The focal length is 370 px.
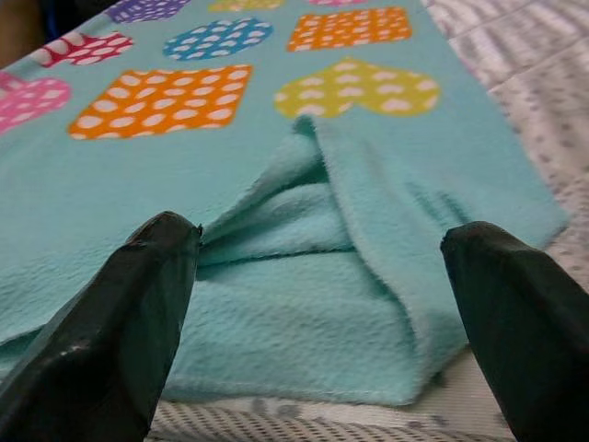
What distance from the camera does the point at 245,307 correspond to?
14.4 cm

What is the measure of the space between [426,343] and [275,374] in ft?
0.170

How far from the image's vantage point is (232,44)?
16.89 inches

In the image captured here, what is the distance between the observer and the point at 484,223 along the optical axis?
94 millimetres

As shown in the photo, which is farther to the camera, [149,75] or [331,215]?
[149,75]

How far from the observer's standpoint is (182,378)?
5.03 inches

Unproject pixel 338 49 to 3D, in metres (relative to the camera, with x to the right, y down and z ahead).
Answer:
(0.043, -0.169, 0.375)

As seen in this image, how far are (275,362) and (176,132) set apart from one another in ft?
0.659

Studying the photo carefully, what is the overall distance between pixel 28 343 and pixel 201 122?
18.6cm

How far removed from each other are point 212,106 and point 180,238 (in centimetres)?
24.0

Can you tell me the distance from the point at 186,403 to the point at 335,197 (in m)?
0.106

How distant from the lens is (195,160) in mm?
243

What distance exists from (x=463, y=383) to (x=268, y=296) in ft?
0.239

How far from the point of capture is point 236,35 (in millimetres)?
452

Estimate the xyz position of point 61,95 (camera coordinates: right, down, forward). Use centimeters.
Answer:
(-22.4, -11.8, 36.1)

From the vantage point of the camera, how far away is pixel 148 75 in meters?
0.377

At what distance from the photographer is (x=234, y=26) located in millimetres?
478

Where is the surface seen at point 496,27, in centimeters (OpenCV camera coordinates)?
(20.2, -19.2, 37.7)

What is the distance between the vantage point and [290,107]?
287 mm

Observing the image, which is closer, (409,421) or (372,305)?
(409,421)

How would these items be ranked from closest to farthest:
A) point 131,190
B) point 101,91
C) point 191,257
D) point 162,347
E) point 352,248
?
1. point 162,347
2. point 191,257
3. point 352,248
4. point 131,190
5. point 101,91

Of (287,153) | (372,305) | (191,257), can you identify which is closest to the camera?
(191,257)

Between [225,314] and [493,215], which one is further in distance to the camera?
[493,215]
